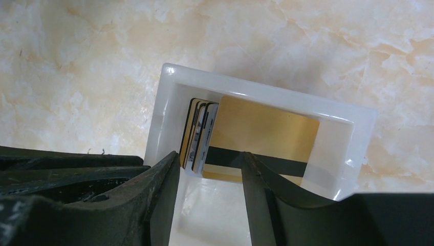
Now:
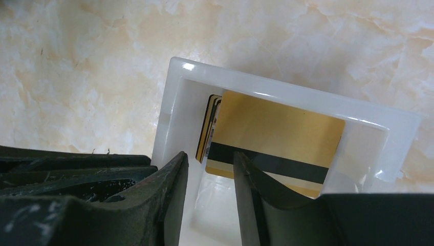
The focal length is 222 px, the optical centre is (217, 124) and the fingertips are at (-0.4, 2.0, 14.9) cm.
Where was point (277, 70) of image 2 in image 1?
[260, 77]
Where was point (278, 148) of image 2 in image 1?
[261, 146]
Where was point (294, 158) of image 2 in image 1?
[274, 155]
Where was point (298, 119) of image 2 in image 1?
[280, 119]
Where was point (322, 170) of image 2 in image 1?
[301, 165]
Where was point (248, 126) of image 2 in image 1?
[235, 127]
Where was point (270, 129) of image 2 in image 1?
[255, 129]
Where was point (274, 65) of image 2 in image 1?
[258, 72]
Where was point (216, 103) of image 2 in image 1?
[199, 107]
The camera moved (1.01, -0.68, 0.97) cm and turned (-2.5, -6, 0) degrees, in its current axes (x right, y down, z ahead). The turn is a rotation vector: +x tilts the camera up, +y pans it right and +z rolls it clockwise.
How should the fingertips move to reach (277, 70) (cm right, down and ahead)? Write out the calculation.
Same point in image 1: (260, 77)
Lens distortion: small
Without the rotation = (260, 77) rotated by (2.5, 6, 0) degrees = (285, 65)
Shift in x = 285 - 277 = 8 px, too small to triangulate
Depth by eye: about 18.0 cm
Right of the camera = (x - centre x) * depth / focal length = (277 - 217) * 18.0 / 222 = 4.9 cm
Down from the camera = (y - centre y) * depth / focal length = (70 - 124) * 18.0 / 222 = -4.4 cm
Offset = (right, down, depth) - fingertips = (4.9, -4.4, 18.0) - (-0.4, 2.0, 14.9) = (5.3, -6.4, 3.1) cm
Would closing now pinch that exact spot? no
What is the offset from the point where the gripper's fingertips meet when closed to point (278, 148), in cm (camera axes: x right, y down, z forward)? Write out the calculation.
Same point in image 1: (261, 146)
Lens distortion: small
Without the rotation = (261, 146) rotated by (2.5, 6, 0) degrees = (286, 137)
Shift in y = 137 - 148 = -11 px
Pixels from centre = 137 - 124 = 13 px
Depth = (focal length * move down - pixels from centre * move ahead) / shift = (222 * (-0.68) - 13 * 0.97) / (-11) = (-150.96 - 12.61) / (-11) = -163.57 / (-11) = 14.9 cm
Right of the camera = (x - centre x) * depth / focal length = (278 - 217) * 14.9 / 222 = 4.1 cm
Down from the camera = (y - centre y) * depth / focal length = (148 - 124) * 14.9 / 222 = 1.6 cm
Offset = (right, down, depth) - fingertips = (4.1, 1.6, 14.9) - (-0.4, 2.0, 14.9) = (4.5, -0.4, 0.0) cm
Would closing now pinch that exact spot? maybe
